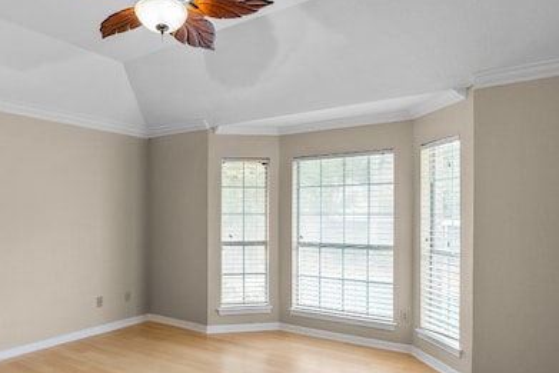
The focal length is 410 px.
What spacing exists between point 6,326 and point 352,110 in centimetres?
407

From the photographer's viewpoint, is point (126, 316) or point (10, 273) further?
point (126, 316)

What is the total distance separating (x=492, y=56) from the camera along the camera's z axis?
10.4 ft

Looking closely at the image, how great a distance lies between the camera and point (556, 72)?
3096 millimetres

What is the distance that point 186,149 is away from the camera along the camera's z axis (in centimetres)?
509

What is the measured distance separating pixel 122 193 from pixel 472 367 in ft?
13.7

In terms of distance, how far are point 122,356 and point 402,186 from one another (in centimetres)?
329

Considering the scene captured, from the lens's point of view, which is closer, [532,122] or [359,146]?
[532,122]

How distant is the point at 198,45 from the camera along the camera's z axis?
2.86 m

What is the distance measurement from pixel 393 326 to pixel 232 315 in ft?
6.04

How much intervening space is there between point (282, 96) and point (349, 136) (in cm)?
92

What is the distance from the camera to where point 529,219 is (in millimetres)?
3117

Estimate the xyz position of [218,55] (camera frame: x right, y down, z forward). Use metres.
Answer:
(-0.57, -1.18, 3.87)

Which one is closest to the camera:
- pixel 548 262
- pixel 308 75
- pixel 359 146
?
pixel 548 262

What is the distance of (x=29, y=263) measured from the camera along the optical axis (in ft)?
13.6

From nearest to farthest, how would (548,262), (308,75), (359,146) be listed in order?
(548,262)
(308,75)
(359,146)

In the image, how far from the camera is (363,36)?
10.8 ft

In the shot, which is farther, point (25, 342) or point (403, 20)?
point (25, 342)

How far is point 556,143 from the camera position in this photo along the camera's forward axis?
121 inches

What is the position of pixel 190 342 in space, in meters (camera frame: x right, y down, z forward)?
(-0.98, 1.72, 4.40)

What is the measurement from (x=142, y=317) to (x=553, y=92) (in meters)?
4.91

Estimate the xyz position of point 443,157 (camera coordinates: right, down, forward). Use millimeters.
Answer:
(1480, -244, 3857)

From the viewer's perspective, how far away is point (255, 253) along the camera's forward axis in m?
4.98
